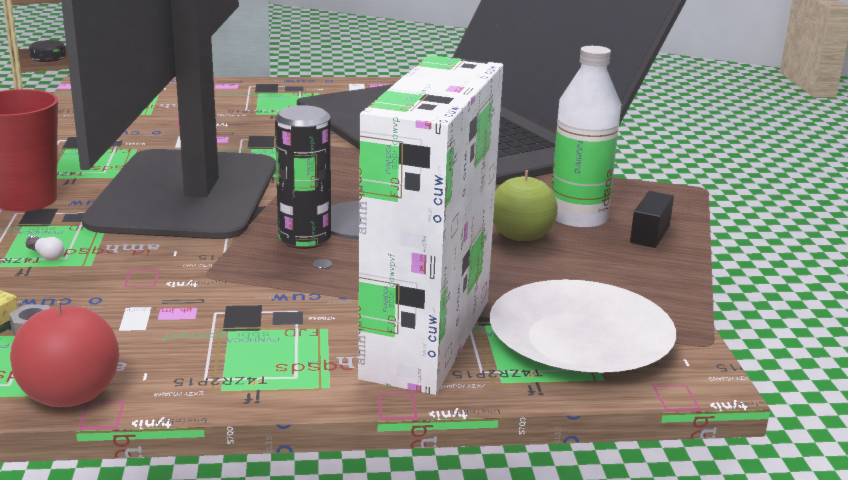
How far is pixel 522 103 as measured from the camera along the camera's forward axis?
1429 millimetres

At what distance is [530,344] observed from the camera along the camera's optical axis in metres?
0.906

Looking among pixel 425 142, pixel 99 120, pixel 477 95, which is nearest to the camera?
pixel 425 142

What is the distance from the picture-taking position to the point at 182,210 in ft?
3.674

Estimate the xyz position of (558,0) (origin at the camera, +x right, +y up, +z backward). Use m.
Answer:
(0.179, 0.319, -1.435)

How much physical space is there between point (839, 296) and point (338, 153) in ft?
5.057

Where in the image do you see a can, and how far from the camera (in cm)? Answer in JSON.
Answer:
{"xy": [303, 176], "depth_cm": 103.2}

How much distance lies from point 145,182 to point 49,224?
0.122 metres

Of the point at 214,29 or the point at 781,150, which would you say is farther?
the point at 781,150

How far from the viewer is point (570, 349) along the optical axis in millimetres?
903

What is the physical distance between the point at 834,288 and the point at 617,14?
137.2cm

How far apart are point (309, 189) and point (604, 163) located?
30.7 cm

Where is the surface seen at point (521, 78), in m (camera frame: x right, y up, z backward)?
(0.131, 0.217, -1.445)

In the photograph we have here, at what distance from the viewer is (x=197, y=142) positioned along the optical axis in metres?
1.127

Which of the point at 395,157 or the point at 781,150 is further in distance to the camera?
the point at 781,150

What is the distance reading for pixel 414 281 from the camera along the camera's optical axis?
2.641 feet

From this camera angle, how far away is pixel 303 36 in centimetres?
430.4

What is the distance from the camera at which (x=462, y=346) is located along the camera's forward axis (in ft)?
2.975

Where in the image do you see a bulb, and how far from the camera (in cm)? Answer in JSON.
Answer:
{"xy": [46, 247], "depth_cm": 101.6}
